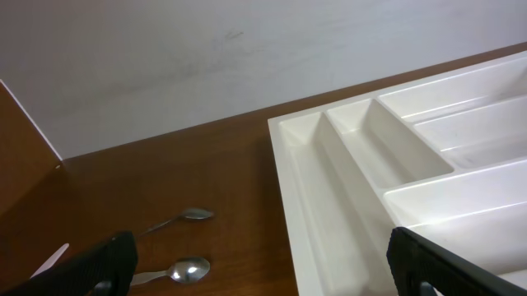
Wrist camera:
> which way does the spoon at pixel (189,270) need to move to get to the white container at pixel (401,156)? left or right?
right
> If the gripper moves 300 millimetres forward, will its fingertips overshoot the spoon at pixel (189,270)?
Yes.
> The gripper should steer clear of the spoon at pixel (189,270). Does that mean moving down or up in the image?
up
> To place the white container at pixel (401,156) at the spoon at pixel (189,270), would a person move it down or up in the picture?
down
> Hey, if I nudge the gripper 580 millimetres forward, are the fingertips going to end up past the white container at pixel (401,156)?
Yes.
